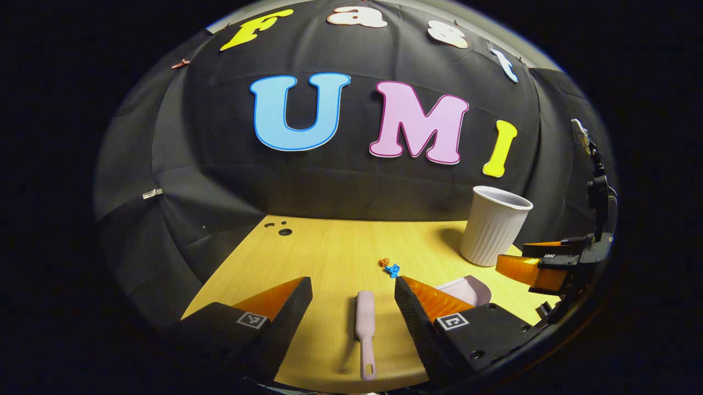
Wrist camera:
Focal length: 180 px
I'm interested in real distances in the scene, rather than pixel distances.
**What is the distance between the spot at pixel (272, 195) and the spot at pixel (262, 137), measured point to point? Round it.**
Roughly 10 inches.

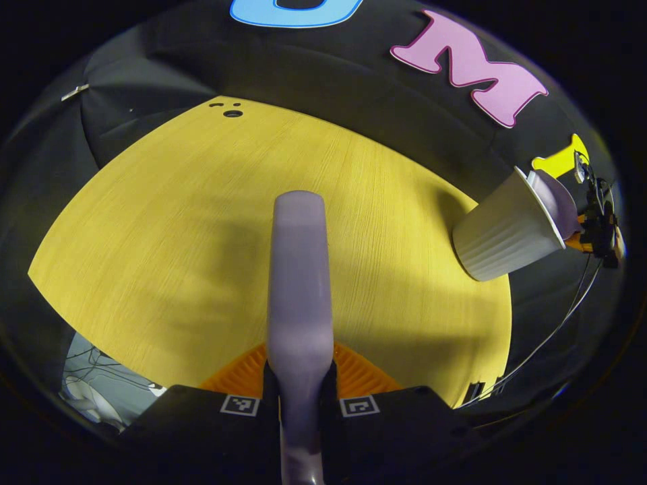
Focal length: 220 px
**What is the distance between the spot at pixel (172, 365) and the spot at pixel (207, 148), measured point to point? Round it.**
Roughly 17 inches.

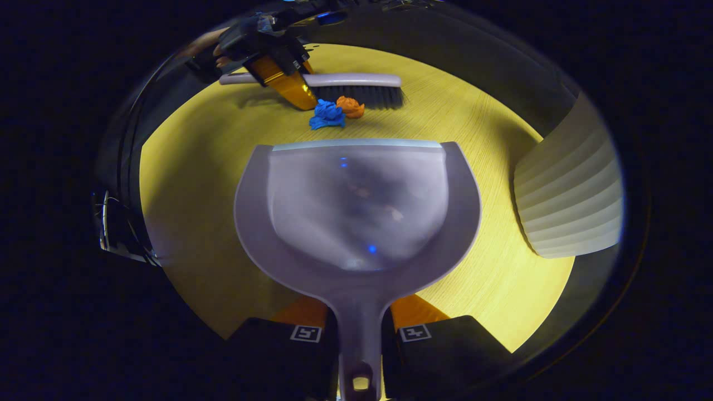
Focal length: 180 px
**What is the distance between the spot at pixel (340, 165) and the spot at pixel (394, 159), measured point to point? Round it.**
Roughly 2 inches.

